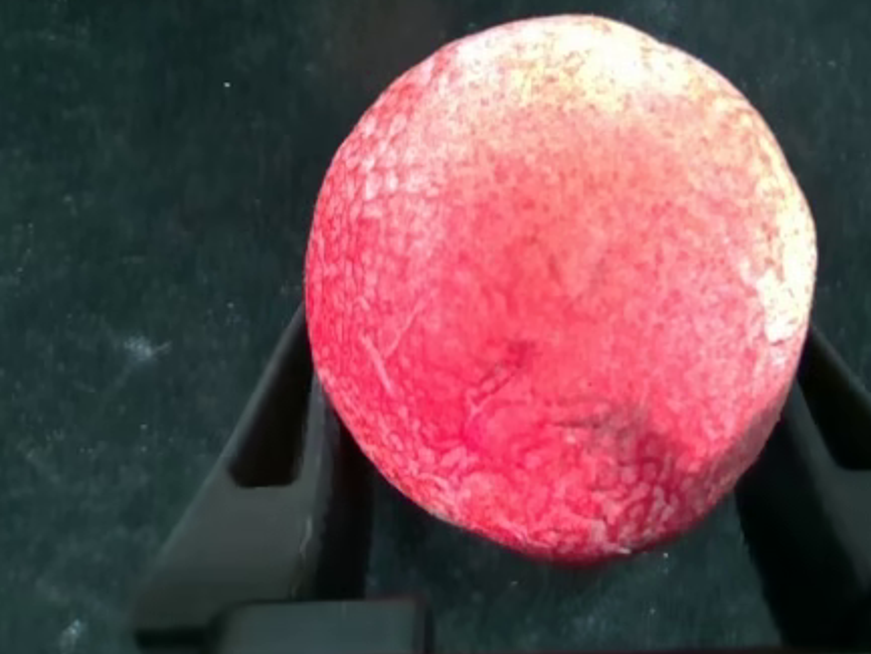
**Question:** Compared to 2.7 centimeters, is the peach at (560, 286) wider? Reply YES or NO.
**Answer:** YES

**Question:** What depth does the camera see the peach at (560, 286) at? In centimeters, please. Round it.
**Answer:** 6 centimeters

